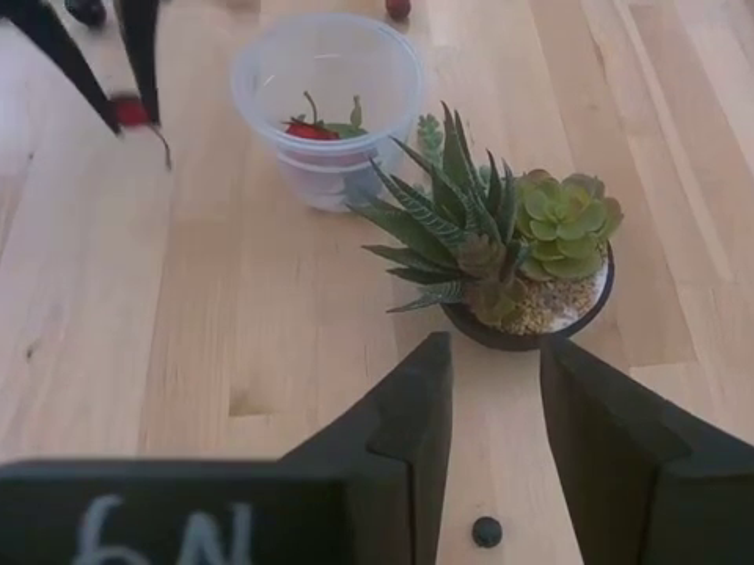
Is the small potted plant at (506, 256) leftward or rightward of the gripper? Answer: For the small potted plant at (506, 256), it's right.
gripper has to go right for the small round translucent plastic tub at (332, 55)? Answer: No
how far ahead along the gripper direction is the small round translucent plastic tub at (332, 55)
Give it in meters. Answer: Looks like 0.266 meters.
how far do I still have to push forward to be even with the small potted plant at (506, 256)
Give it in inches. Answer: 5.1 inches forward.
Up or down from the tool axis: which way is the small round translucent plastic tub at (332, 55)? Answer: Go up.
